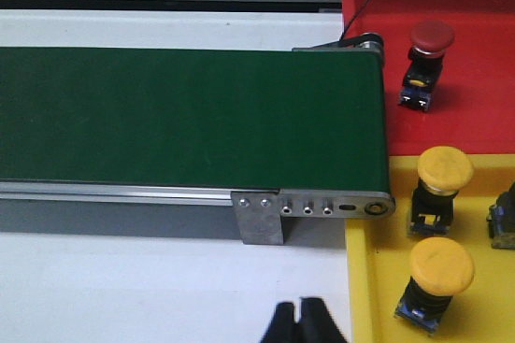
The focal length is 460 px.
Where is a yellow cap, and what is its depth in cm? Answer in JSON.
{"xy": [441, 264], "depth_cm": 27.3}
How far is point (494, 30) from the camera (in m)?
0.518
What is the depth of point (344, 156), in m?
0.332
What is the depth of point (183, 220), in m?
0.390
